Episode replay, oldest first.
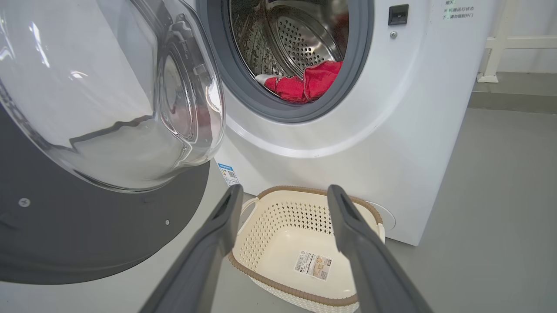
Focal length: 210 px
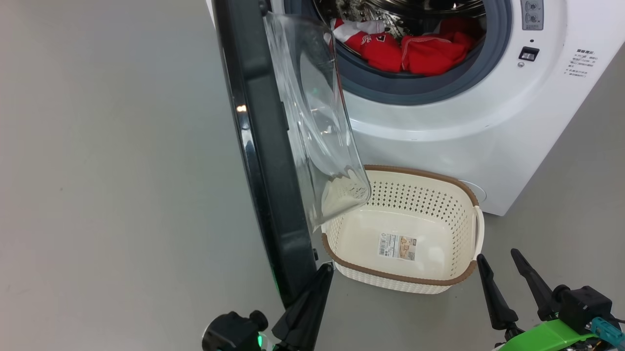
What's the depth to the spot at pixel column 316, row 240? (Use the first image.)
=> 58.6 cm.
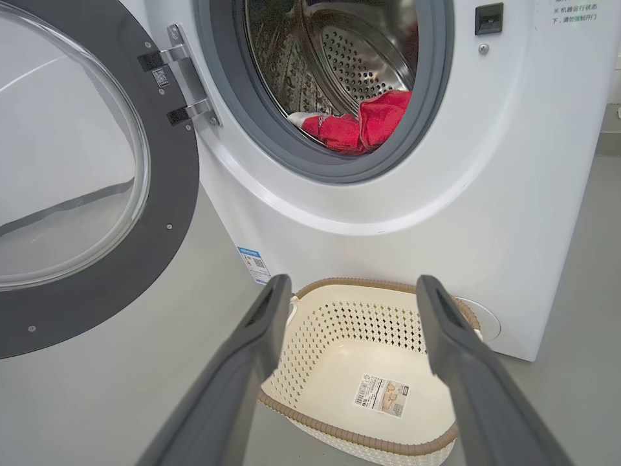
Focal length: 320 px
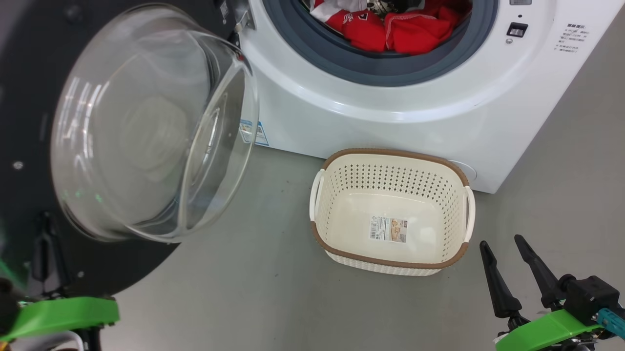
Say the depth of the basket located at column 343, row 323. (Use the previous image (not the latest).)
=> 59.1 cm.
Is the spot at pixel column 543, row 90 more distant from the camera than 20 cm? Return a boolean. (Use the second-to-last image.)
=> True
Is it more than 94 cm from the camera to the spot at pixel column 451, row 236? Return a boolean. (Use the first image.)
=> False
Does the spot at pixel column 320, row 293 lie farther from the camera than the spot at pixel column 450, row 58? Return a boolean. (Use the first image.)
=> True
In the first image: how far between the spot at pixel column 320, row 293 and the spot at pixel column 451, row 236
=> 35.6 cm.
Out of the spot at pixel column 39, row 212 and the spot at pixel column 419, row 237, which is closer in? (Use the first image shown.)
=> The spot at pixel column 39, row 212.
